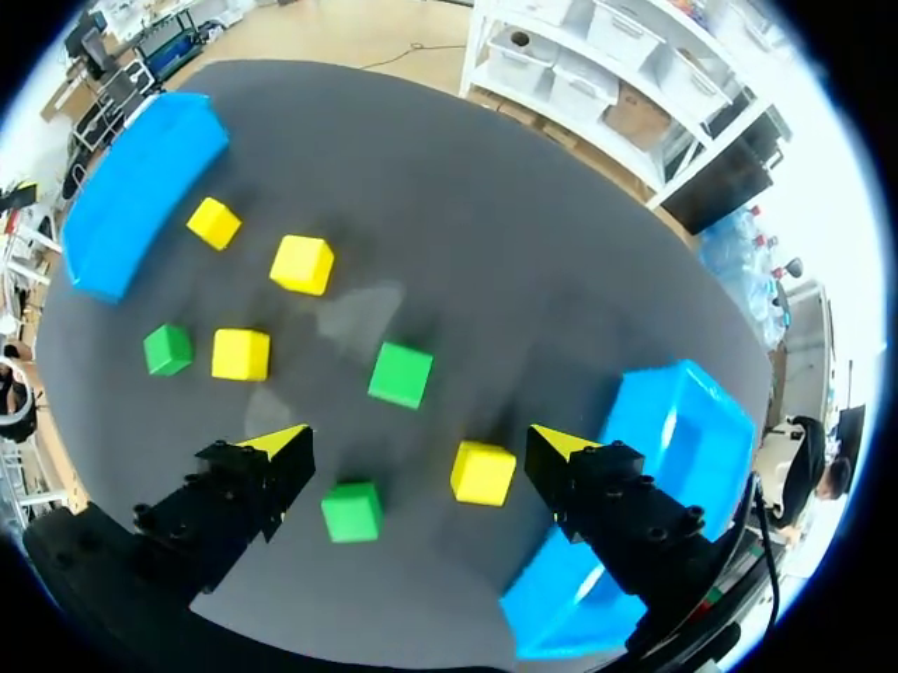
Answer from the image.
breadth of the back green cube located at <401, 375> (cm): 2.9
